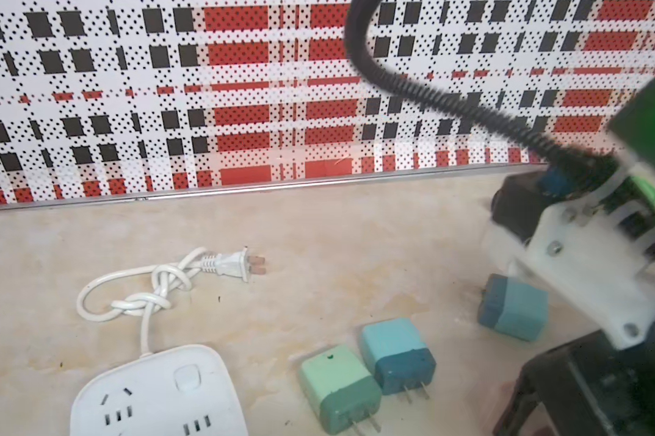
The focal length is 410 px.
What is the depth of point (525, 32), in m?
0.51
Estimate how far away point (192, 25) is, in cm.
44.0
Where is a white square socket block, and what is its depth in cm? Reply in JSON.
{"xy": [159, 425], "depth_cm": 24.5}
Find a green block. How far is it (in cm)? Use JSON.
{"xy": [342, 392], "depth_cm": 26.8}
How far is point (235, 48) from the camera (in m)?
0.46
